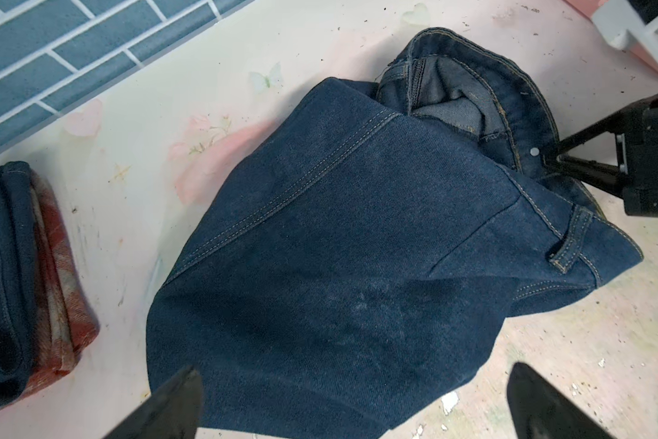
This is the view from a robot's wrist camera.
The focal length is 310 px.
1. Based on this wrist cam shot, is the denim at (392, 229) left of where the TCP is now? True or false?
False
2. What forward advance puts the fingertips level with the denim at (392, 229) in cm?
14.5cm
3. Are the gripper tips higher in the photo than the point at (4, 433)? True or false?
True
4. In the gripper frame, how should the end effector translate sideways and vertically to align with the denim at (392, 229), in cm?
Right: 3.4cm and down: 4.3cm
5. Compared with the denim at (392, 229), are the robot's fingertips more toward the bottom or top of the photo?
Bottom
